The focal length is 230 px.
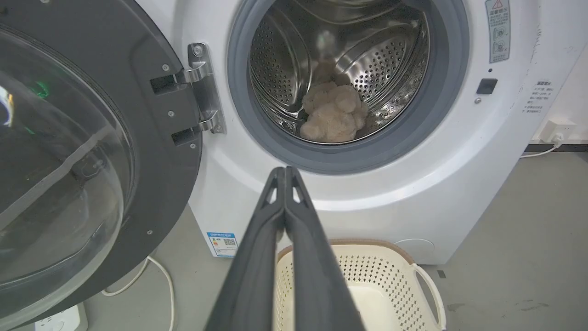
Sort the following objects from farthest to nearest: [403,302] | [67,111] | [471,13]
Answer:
[403,302]
[471,13]
[67,111]

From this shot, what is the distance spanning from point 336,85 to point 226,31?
448 mm

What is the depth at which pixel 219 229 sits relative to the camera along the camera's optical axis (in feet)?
1.728

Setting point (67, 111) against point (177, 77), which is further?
point (177, 77)

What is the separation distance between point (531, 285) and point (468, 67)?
619 mm

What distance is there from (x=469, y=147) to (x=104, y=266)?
594mm

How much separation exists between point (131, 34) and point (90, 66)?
5.2 cm

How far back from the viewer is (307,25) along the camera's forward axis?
0.608 m

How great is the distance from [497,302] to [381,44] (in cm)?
73.0

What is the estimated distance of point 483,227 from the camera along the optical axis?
0.661 meters

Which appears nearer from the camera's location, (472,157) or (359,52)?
(472,157)

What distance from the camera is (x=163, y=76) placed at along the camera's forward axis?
268mm

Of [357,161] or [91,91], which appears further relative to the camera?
[357,161]

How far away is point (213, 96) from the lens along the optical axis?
13.61 inches

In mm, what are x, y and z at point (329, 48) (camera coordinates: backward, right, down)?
(-650, 117, -328)

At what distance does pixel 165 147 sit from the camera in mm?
304

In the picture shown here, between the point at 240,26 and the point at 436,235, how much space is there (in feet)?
1.807

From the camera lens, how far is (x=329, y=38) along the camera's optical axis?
2.080 feet

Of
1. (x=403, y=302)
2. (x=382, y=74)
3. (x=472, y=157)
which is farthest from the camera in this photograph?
(x=382, y=74)

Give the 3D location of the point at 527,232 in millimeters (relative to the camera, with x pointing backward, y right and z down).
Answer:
(-634, 726, 221)

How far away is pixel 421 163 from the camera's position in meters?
0.394

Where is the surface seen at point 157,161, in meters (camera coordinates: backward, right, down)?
(-0.305, -0.180, 0.003)

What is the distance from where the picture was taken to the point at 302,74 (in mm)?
690
